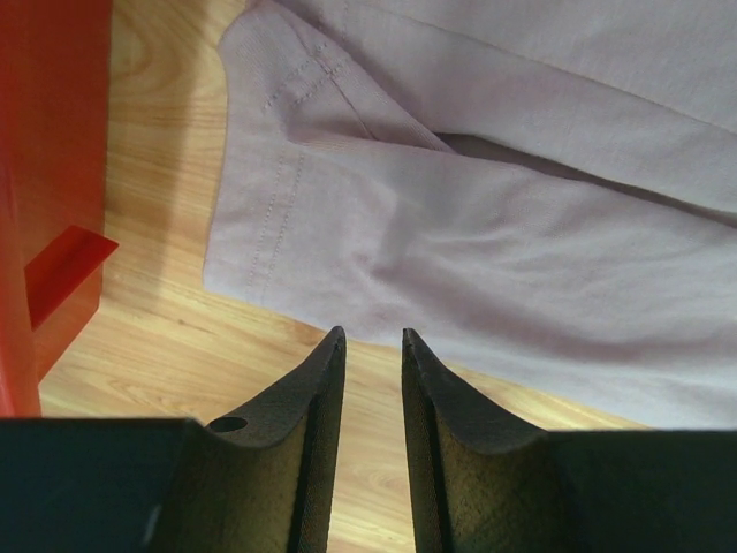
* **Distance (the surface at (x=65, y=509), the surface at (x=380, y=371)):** 19.6 cm
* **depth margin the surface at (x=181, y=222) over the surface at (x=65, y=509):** 15.4 cm
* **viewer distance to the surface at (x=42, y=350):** 16.8 cm
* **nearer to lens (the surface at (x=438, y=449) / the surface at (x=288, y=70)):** The surface at (x=438, y=449)
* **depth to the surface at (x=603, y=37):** 11.8 cm
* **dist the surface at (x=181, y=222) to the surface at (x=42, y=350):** 7.0 cm
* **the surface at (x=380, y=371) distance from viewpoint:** 22.2 cm
